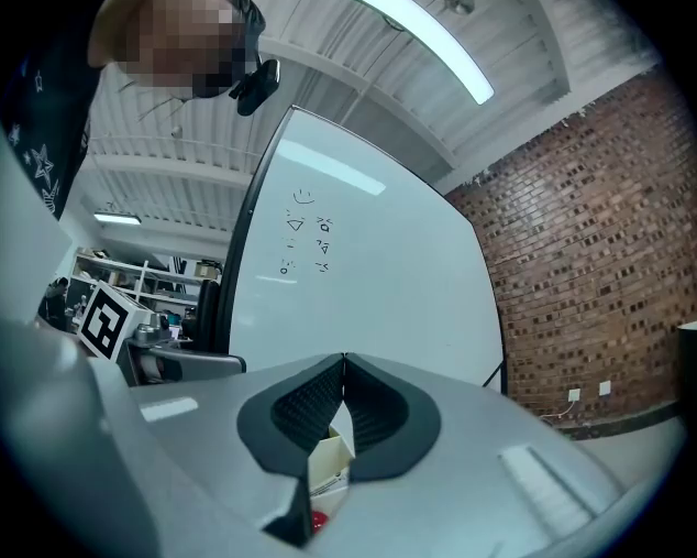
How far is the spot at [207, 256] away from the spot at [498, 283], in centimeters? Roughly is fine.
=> 363 cm
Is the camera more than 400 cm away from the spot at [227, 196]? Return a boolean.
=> false
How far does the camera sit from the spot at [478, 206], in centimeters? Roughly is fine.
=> 107 cm
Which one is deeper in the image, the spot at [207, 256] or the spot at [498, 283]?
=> the spot at [207, 256]
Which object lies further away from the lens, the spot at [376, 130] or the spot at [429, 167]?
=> the spot at [429, 167]
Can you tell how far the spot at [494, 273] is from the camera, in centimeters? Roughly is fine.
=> 97 cm
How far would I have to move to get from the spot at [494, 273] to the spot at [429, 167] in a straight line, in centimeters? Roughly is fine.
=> 123 cm
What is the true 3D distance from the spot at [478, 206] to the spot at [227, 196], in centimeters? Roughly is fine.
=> 264 cm
